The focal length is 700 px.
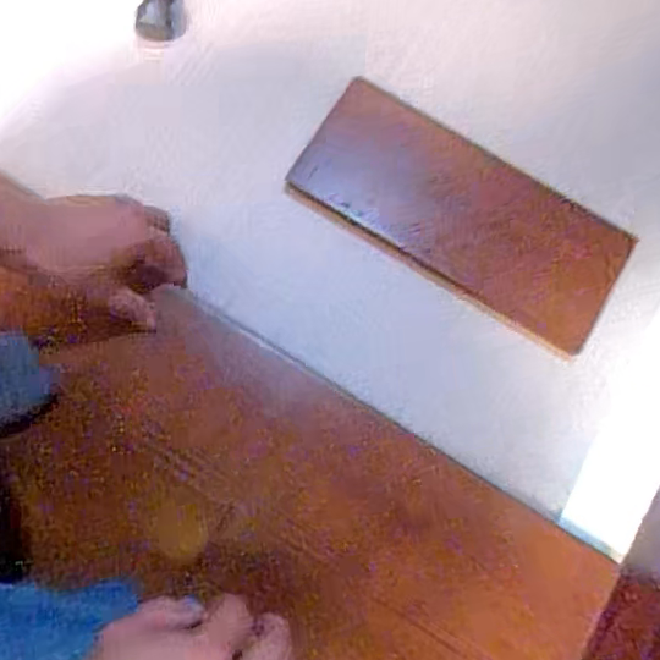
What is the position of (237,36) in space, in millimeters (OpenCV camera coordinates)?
(-101, -321, 767)

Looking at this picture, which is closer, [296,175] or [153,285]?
[153,285]

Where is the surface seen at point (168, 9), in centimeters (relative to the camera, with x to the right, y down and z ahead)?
(-16.2, -32.1, 70.4)

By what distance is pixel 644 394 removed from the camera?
0.638m

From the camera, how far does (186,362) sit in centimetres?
57.7

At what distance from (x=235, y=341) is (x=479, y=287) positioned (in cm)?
22.6

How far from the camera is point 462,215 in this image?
626 mm

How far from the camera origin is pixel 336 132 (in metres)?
0.645

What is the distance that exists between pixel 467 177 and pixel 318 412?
0.247 metres

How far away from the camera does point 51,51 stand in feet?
2.437

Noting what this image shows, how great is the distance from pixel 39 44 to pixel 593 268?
1.988ft

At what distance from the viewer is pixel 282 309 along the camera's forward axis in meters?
0.650

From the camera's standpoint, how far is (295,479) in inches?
22.91

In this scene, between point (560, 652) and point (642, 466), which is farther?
point (642, 466)

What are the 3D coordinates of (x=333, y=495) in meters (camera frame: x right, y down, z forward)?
(0.003, 0.136, 0.579)

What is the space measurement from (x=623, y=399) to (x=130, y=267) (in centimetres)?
44.0

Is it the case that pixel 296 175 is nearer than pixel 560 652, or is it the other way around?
pixel 560 652

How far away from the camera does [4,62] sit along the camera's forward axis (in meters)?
0.757

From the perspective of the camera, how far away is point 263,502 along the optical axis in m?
0.576

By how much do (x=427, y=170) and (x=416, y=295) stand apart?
11.2 cm

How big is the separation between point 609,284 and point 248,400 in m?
0.340
